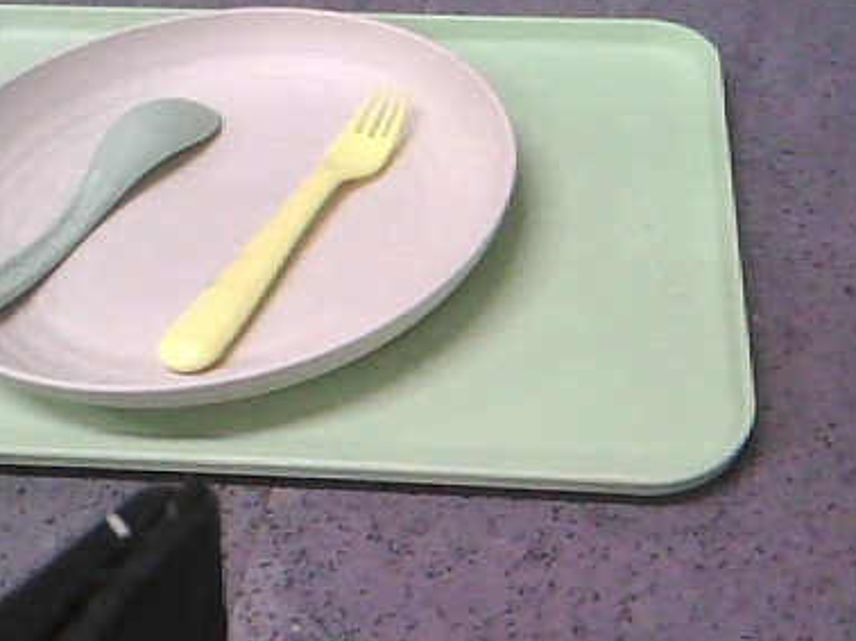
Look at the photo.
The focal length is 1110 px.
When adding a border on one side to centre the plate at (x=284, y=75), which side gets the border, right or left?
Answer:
left
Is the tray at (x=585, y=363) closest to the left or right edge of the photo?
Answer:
right
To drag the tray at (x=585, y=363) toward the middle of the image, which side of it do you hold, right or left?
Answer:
left
